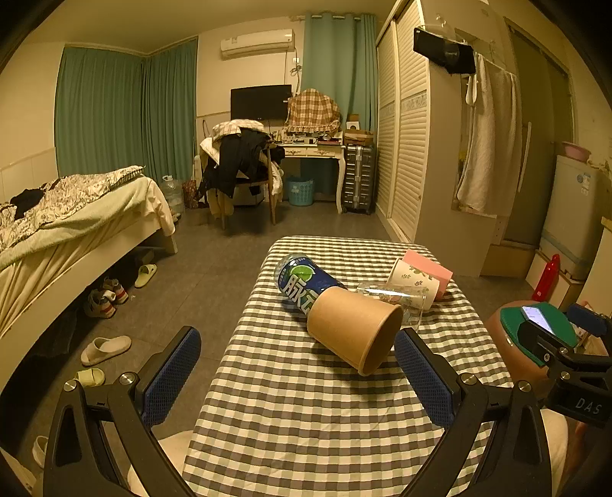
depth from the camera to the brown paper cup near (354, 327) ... 8.9 inches
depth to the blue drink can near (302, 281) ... 12.5 inches
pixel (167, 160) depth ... 112.0 inches
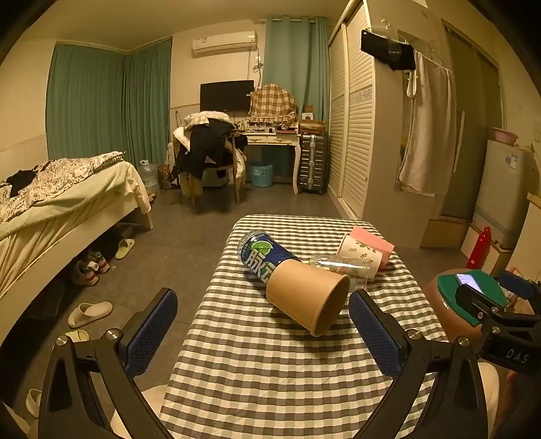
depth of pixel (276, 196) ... 91.7 inches
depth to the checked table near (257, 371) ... 8.0 inches
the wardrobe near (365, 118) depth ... 48.4 inches
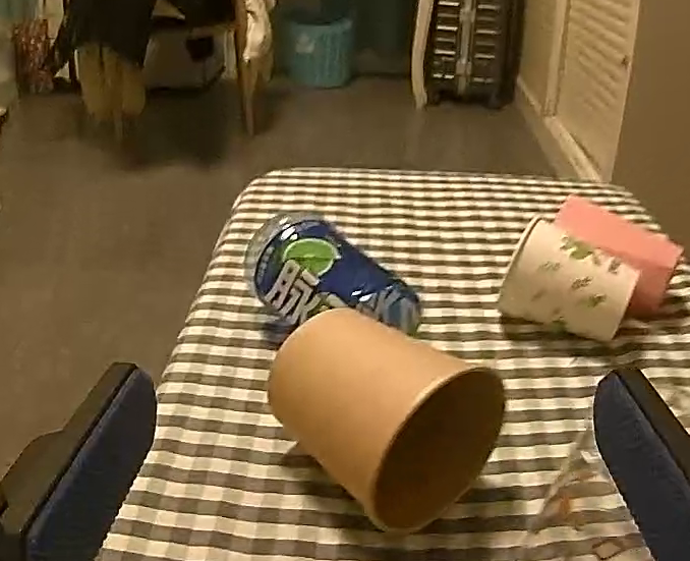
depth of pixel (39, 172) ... 72.8 inches
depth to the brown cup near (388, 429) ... 9.6 inches
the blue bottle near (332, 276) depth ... 14.1 inches
